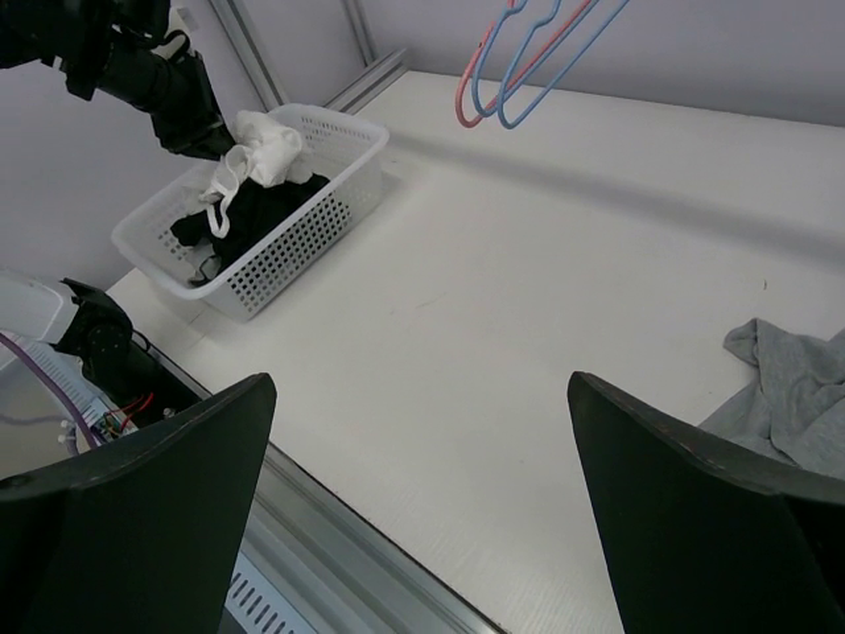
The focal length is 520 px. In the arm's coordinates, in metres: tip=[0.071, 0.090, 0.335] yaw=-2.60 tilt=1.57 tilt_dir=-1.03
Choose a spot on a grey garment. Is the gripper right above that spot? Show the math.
Grey garment: pixel (787, 416)
Going straight down, the gripper lands at: (527, 611)
Error right in the picture ~ 0.228 m
Error up in the picture ~ 0.124 m
Picture right, in the arm's axes = (cos(yaw), sin(yaw)) = (cos(-2.60), sin(-2.60)) = (-0.857, -0.516)
Picture up, in the arm's axes = (-sin(yaw), cos(yaw)) = (0.516, -0.857)
Move = error right * picture right + error up * picture up = 0.228 * (-0.857, -0.516) + 0.124 * (0.516, -0.857) = (-0.131, -0.224) m
Target = tip + move = (0.071, 0.090) + (-0.131, -0.224) = (-0.060, -0.134) m
Distance to move = sqrt((-0.131)**2 + (-0.224)**2) = 0.259 m
Lined up (within 0.02 m)? 0.259 >= 0.02, so no
